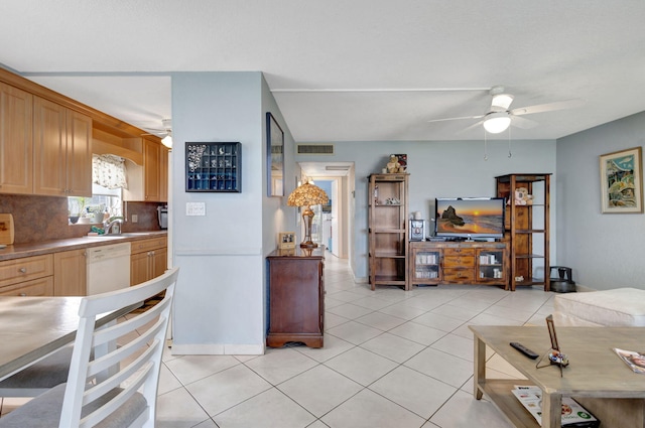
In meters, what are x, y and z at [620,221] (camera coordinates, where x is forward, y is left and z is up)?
(3.64, -4.03, -0.10)

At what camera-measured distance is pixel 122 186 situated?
396 cm

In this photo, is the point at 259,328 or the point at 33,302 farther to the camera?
the point at 259,328

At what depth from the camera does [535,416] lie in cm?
140

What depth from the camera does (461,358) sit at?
7.50ft

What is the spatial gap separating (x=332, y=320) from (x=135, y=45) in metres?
3.10

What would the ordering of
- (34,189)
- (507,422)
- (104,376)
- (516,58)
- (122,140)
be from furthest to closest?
(122,140) → (34,189) → (516,58) → (507,422) → (104,376)

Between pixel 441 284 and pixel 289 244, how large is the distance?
3047mm

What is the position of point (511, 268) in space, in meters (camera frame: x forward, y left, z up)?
(4.34, -3.04, -0.88)

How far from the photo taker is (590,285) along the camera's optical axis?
4.11m

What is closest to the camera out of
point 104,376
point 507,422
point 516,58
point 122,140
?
point 104,376

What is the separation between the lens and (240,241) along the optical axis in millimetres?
2344

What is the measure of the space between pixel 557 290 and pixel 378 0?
4962 mm

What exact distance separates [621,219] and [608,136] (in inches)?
45.8

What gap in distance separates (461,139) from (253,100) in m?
3.79

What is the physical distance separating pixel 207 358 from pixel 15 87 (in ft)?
9.62

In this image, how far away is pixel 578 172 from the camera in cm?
425

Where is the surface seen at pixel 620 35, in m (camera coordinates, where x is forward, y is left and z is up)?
(1.88, -2.07, 1.24)

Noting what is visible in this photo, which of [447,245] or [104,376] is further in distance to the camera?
[447,245]

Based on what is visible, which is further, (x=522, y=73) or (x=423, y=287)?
(x=423, y=287)

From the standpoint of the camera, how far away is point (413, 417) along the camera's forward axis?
161 centimetres

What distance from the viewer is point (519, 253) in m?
4.65

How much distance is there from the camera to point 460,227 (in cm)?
449
